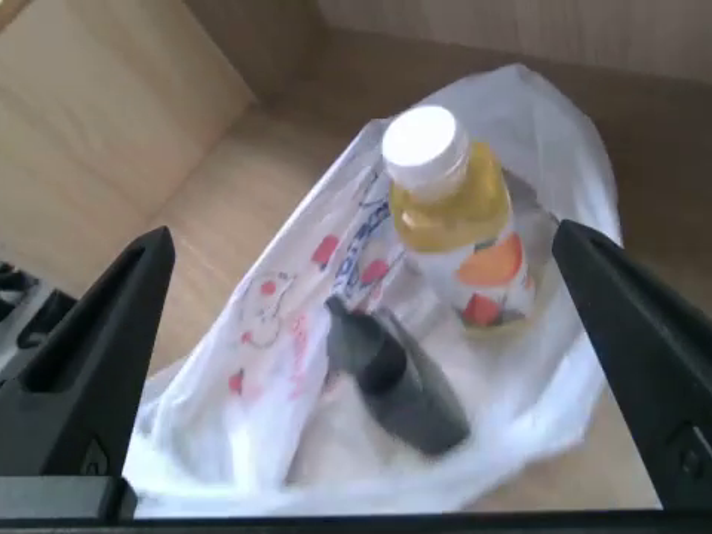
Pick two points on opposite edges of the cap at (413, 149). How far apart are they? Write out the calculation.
True size ≈ 3.7 cm
Edges: (385, 164), (460, 126)
Size in pixels = √((460 − 385)² + (164 − 126)²) = 84 px
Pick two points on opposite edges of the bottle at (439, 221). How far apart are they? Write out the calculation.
True size ≈ 5.8 cm
Edges: (398, 234), (509, 200)
Size in pixels = √((509 − 398)² + (234 − 200)²) = 116 px
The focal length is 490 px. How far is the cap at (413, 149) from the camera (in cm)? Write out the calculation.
Distance = focal length × true size ÷ size in pixels = 490 × 3.7 ÷ 84 = 21.6 cm
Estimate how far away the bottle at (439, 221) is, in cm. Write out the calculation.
Distance = focal length × true size ÷ size in pixels = 490 × 5.8 ÷ 116 = 24.5 cm
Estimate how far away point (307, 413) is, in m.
0.346
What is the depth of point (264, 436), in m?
0.335
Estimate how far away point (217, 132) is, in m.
0.619
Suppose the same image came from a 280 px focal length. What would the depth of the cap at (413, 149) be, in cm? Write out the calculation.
Distance = focal length × true size ÷ size in pixels = 280 × 3.7 ÷ 84 = 12.3 cm
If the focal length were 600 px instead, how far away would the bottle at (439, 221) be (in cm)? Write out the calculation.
Distance = focal length × true size ÷ size in pixels = 600 × 5.8 ÷ 116 = 30.0 cm
